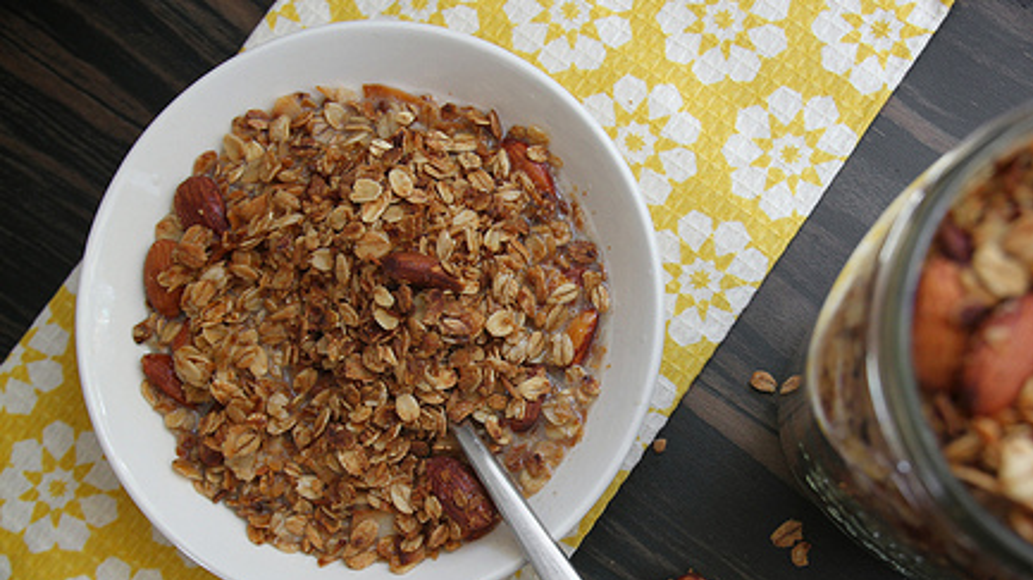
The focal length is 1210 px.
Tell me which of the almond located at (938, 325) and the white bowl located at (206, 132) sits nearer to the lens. The almond.
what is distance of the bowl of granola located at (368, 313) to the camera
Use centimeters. 29.3 cm.
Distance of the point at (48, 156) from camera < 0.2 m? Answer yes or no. No.
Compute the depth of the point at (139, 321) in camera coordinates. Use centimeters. 31.4 cm.
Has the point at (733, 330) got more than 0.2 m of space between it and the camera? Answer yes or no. Yes.
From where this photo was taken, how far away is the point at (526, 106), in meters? 0.311 m.
